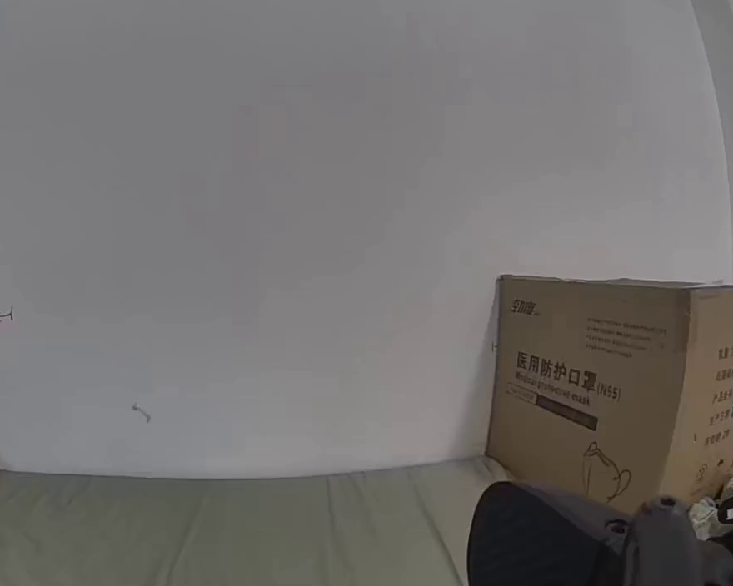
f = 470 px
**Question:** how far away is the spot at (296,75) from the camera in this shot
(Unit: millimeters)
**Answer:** 1061 mm.

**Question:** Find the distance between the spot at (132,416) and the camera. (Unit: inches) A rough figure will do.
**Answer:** 38 in.

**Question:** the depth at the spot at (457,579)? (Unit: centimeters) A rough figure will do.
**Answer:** 72 cm.

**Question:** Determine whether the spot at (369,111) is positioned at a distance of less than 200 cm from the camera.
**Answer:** Yes.

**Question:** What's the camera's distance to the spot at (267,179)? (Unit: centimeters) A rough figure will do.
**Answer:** 105 cm.

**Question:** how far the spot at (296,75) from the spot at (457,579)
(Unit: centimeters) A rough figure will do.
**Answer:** 111 cm.

